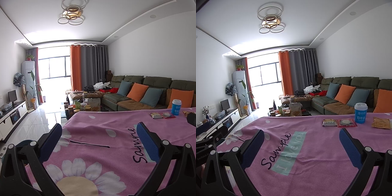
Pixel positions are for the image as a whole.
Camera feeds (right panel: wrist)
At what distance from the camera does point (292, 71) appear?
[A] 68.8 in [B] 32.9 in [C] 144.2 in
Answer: C
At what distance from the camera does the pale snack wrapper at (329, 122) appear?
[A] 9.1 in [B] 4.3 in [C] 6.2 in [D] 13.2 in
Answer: D
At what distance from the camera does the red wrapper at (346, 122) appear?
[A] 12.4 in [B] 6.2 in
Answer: A
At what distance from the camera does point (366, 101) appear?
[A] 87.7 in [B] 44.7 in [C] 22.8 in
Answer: B
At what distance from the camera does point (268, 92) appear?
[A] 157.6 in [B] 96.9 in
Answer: A
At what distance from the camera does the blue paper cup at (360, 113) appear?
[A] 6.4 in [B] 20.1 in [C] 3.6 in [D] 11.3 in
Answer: D
